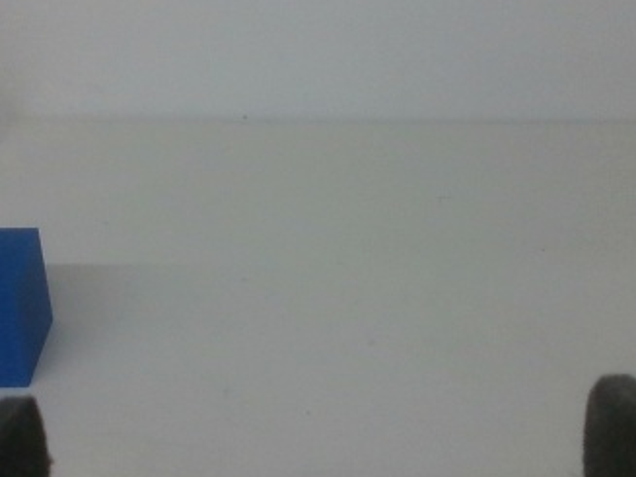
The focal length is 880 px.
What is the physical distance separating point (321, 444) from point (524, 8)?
366 millimetres

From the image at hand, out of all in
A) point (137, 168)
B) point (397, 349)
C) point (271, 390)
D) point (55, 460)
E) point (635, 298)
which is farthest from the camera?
point (137, 168)

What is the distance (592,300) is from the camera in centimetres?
44.3

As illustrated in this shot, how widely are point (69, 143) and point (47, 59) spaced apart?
6.2 cm

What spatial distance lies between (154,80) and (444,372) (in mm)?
339

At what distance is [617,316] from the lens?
1.414 feet

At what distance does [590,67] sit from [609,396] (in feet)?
1.792

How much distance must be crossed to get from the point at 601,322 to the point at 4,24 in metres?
0.441

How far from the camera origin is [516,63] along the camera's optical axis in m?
0.616

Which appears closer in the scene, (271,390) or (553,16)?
(271,390)

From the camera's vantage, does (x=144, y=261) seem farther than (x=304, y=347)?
Yes

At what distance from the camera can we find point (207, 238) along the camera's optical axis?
50.2 cm

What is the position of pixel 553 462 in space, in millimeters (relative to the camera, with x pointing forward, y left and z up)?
(347, -92, -87)

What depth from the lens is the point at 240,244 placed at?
49.5 centimetres

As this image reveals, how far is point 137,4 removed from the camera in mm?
601

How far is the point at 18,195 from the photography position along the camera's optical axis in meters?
0.549

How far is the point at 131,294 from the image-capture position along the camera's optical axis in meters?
0.452

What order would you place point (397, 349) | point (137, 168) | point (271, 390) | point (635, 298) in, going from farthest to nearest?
point (137, 168), point (635, 298), point (397, 349), point (271, 390)

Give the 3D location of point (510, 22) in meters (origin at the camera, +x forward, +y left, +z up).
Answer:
(0.601, -0.131, 0.147)

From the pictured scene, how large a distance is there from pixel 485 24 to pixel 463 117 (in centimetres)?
6.9

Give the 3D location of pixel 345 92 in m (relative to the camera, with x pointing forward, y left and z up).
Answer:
(0.630, -0.019, 0.105)

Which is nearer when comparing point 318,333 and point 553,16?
point 318,333

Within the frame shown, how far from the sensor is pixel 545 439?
358 millimetres
